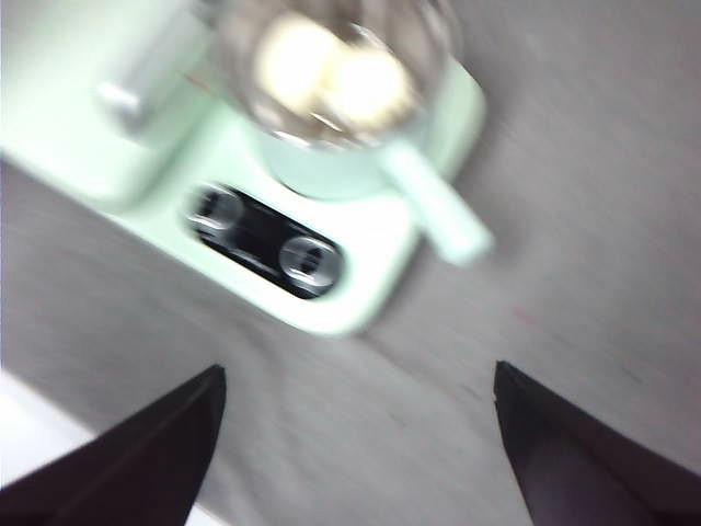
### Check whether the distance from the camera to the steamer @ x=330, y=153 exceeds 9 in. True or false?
True.

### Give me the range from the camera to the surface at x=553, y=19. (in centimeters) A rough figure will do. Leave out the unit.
49

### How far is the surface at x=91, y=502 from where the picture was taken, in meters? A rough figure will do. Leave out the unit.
0.07

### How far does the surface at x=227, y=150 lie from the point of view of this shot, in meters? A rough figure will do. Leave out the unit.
0.39

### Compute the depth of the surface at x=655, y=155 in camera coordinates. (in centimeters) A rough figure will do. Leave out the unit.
45

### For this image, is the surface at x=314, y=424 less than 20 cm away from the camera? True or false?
False.

